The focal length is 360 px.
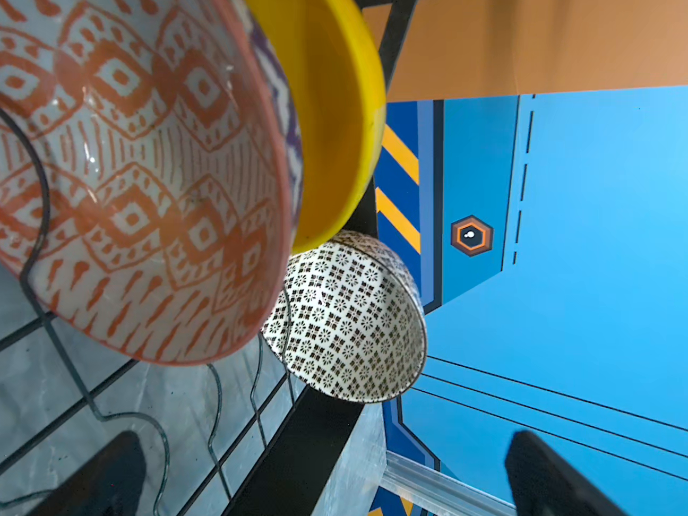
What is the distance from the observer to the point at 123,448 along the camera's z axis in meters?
0.081

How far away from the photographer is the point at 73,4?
0.098m

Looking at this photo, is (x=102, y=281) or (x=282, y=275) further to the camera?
(x=102, y=281)

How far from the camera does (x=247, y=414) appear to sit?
24.1 cm

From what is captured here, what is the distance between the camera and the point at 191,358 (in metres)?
0.105

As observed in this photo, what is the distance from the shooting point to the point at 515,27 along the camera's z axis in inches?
11.28

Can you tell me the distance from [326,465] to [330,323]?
0.088m

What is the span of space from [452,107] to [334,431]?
28.2 cm

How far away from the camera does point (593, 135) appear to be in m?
0.300

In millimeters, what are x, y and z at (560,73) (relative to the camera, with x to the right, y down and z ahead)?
(173, -139, 289)

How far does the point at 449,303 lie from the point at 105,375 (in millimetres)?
375

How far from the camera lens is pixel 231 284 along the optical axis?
0.378 ft

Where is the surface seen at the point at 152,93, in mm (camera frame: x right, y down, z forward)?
(-66, -53, 118)

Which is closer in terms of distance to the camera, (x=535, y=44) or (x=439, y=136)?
(x=535, y=44)

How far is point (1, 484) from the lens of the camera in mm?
131

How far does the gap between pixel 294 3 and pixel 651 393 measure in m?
0.481

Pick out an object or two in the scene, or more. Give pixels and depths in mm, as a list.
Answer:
- dark-white patterned bowl (347, 323): 272 mm
- yellow bowl (331, 74): 116 mm
- orange-white bowl (99, 146): 126 mm
